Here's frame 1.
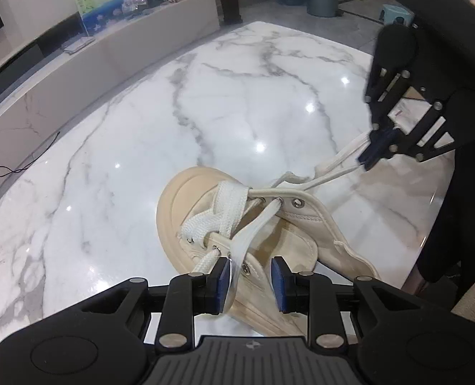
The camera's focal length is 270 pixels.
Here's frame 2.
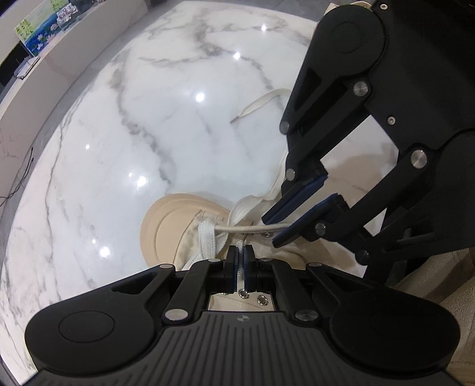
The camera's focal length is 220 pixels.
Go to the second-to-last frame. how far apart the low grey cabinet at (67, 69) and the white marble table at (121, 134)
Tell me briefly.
Roughly 106.8 cm.
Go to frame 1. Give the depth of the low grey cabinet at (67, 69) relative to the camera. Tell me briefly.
Somewhere near 105.3 cm.
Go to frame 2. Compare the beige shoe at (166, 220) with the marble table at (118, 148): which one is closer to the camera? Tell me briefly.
Looks like the beige shoe.
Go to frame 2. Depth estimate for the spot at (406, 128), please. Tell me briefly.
The camera is 6.6 cm from the spot at (406, 128).
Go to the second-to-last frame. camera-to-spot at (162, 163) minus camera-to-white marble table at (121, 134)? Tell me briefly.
Depth difference is -5.5 cm.
